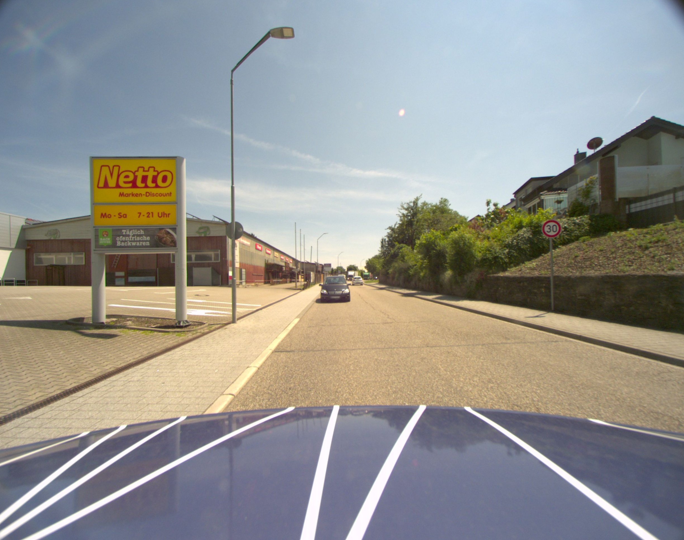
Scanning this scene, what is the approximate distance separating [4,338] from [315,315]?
827 centimetres

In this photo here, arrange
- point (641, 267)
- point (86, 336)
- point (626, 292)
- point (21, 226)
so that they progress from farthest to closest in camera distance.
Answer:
point (21, 226) > point (641, 267) > point (626, 292) > point (86, 336)

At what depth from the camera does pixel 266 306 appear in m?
13.3

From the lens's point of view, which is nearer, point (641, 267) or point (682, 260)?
point (682, 260)

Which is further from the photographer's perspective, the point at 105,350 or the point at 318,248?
the point at 318,248

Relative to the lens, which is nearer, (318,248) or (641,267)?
(641,267)

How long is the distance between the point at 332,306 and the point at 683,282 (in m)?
11.5

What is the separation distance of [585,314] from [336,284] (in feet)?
37.8

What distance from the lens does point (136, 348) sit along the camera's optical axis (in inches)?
214

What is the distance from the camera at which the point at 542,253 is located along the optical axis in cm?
1282

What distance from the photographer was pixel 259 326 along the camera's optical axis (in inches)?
322

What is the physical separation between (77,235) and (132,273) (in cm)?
695

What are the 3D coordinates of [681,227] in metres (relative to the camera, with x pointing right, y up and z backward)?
(11.55, 1.43, -8.99)

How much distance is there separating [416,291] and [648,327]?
14837mm

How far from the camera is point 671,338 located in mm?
5402

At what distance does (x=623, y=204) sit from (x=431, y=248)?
9411 millimetres

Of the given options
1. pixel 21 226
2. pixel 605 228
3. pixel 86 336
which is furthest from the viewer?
pixel 21 226

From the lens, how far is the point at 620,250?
30.1ft

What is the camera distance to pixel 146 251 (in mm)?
6914

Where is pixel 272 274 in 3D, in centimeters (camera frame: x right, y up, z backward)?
(-1190, -77, -4317)

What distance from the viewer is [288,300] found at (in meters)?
16.8

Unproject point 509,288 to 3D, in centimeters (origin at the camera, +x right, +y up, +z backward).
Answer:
(701, -79, -1085)

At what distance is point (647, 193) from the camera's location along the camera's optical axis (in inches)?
504
